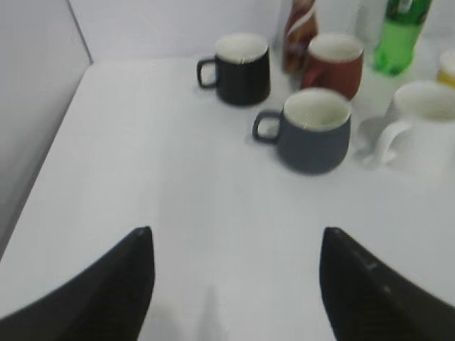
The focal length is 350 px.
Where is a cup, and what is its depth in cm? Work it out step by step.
Position in the image: (311, 131)
Edge pixels: (281, 159), (337, 94)
Apparent size = √((337 − 281)² + (159 − 94)²) = 86 px
Real size ≈ 10.5 cm
Distance = focal length × real size / apparent size = 350 × 10.5 / 86 = 42.7 cm
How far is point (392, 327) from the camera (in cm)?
7.0
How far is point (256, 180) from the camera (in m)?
0.45
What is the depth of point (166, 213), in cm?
41.7
